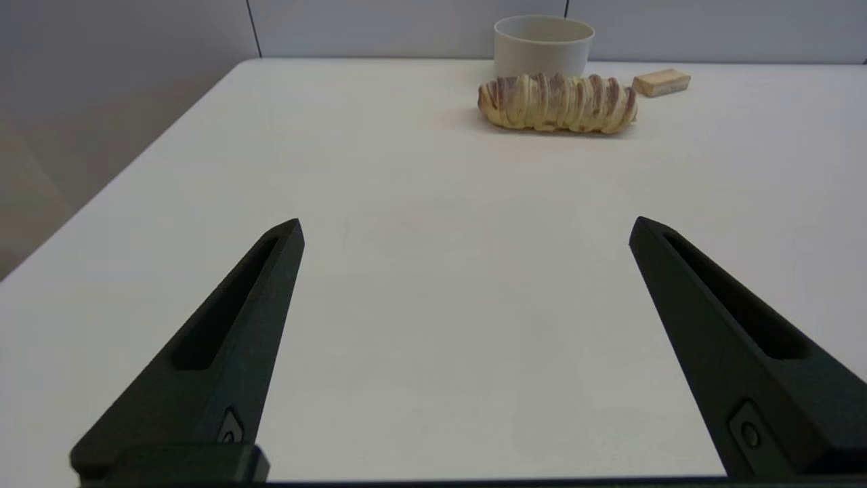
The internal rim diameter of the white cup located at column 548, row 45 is 4 inches.
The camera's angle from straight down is 49°.
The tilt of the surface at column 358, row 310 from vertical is 90°.
